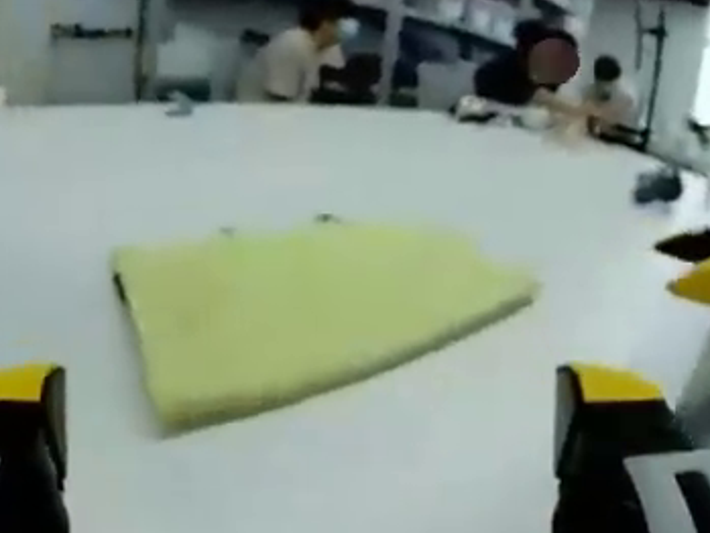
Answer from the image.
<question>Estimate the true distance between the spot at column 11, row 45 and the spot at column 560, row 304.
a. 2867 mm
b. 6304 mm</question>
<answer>a</answer>
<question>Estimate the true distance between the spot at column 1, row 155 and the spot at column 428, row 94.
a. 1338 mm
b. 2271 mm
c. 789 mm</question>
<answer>b</answer>
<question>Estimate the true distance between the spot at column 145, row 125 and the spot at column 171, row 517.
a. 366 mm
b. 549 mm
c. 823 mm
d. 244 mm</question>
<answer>c</answer>
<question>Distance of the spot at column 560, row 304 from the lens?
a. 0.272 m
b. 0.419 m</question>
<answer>b</answer>
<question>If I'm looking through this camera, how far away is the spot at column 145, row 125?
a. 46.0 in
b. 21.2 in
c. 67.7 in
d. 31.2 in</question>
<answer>d</answer>
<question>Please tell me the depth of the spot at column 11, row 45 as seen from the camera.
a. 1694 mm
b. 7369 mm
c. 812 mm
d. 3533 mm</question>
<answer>a</answer>
